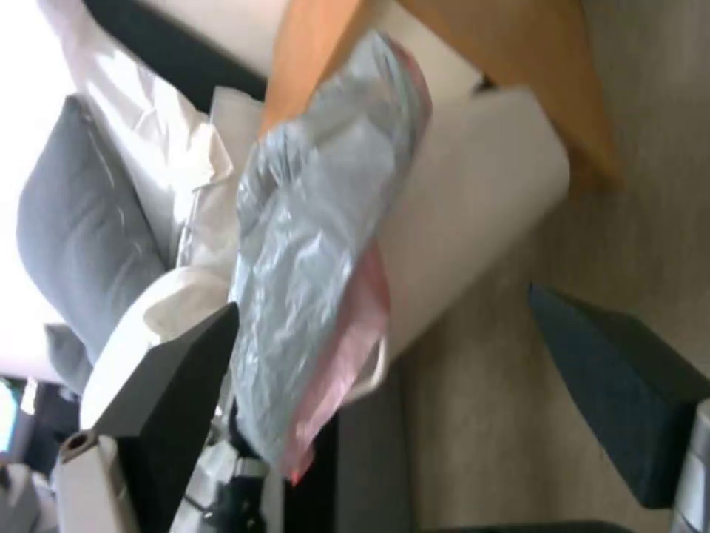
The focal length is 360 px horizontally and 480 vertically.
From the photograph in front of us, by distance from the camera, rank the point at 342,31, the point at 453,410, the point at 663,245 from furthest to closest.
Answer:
the point at 453,410 → the point at 663,245 → the point at 342,31

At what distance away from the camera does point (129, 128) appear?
705mm

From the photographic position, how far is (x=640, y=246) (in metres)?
0.500

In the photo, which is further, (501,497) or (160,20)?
(160,20)

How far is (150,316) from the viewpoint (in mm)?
432

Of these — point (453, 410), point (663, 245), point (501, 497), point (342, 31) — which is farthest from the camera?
point (453, 410)

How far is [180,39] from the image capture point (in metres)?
0.759

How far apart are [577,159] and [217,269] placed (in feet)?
1.954

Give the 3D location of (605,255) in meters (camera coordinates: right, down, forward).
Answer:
(0.373, -0.009, 0.537)

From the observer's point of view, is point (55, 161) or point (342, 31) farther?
point (55, 161)

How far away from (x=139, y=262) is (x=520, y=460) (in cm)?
73.4

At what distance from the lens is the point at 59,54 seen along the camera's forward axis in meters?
0.654

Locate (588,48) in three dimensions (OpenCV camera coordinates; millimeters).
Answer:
(396, -276, 613)

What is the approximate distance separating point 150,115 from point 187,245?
0.762ft

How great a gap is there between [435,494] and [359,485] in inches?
6.55

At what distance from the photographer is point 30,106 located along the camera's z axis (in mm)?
745

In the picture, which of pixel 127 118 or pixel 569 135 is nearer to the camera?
pixel 569 135

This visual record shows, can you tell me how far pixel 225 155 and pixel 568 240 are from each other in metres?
0.628

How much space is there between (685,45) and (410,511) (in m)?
0.741

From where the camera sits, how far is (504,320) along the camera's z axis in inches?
25.88

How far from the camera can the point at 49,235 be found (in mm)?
666

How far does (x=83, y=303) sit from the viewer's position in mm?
677

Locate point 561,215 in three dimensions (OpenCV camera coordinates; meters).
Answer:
(0.346, -0.061, 0.605)
